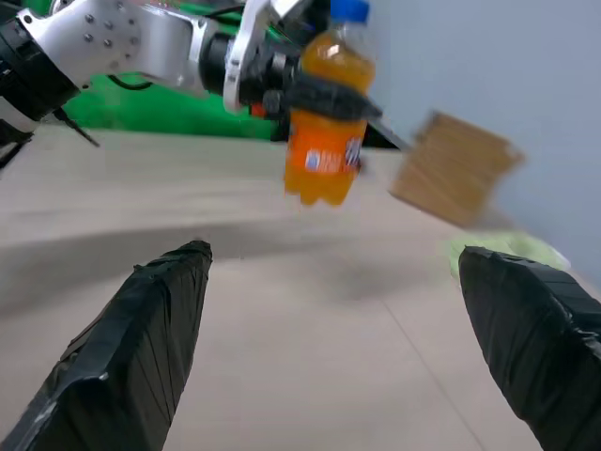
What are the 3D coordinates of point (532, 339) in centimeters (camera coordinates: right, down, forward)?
(4.4, 2.1, 6.9)

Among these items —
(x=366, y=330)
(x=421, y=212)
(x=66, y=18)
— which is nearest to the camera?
(x=66, y=18)

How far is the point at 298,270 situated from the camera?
399 mm

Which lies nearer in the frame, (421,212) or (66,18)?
(66,18)

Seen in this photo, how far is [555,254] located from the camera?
19.47 inches

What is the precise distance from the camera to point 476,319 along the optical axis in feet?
0.30

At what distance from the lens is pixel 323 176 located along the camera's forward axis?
11.46 inches

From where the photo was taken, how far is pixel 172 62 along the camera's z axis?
275 mm

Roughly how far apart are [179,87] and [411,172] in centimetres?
41.0

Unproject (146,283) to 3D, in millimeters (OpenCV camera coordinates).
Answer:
(-29, 11, 72)

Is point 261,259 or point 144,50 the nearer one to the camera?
point 144,50

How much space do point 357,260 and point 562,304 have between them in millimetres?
376

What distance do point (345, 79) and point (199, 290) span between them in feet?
0.71

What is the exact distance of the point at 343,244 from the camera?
45.9 cm

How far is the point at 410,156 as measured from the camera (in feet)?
1.91

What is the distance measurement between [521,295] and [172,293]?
70 millimetres

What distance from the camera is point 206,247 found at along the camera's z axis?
103mm

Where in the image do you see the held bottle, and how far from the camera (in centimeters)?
[324, 161], 28.3 centimeters
